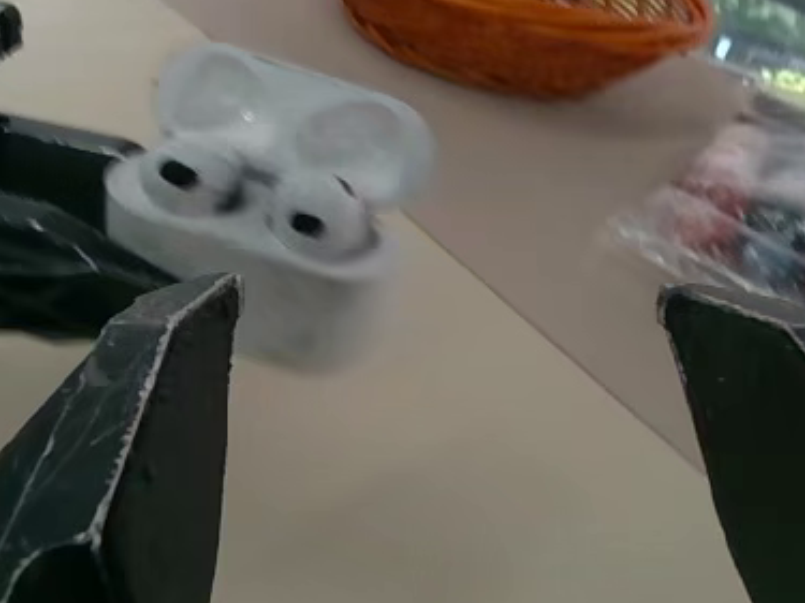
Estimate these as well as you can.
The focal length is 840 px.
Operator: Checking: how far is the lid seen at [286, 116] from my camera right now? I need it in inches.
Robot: 6.2 inches
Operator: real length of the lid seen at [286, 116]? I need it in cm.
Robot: 5.2 centimetres
